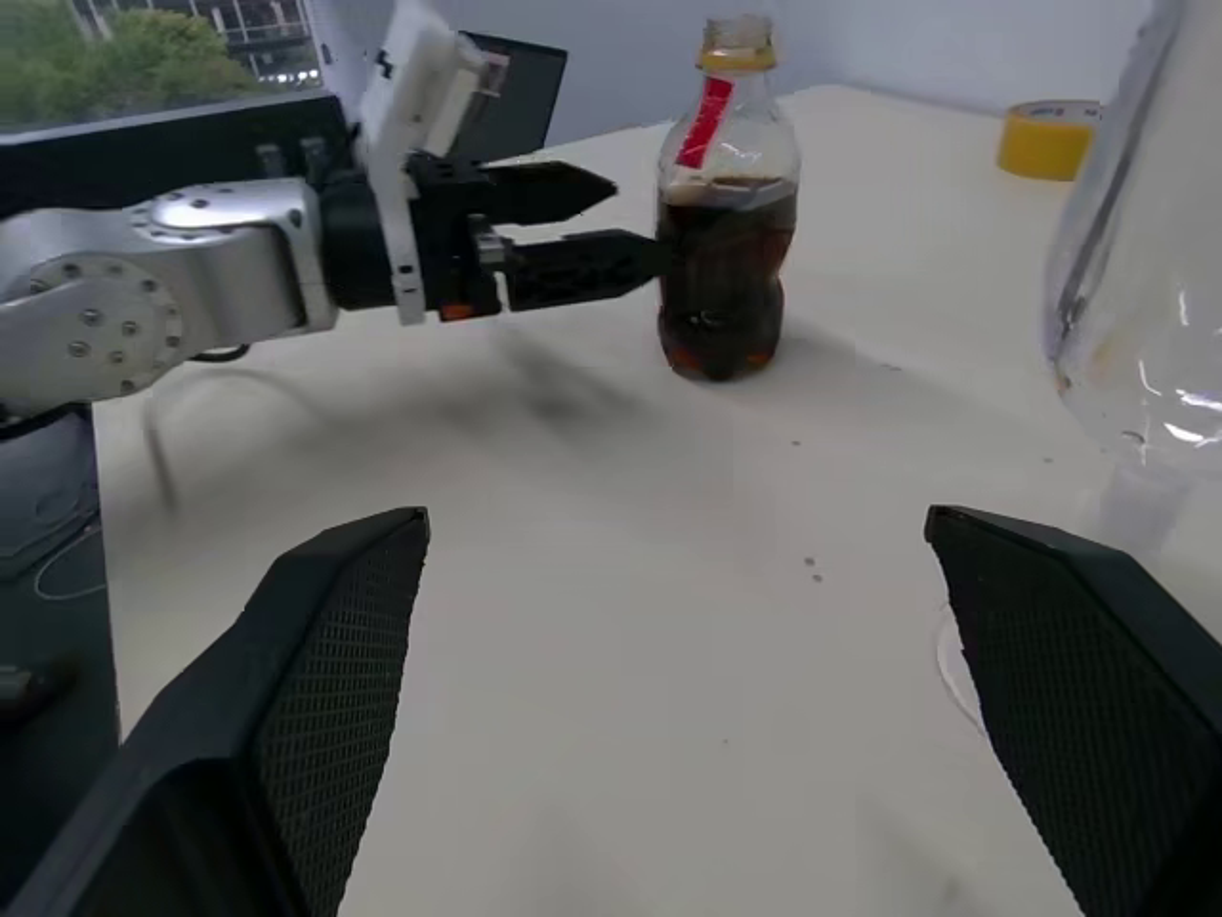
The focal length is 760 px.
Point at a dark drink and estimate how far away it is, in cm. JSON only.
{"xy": [728, 228], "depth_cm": 31.6}
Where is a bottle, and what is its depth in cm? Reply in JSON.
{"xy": [732, 161], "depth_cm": 30.8}
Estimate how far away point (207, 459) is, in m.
0.36
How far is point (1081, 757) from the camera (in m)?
0.07
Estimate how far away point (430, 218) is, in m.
0.30
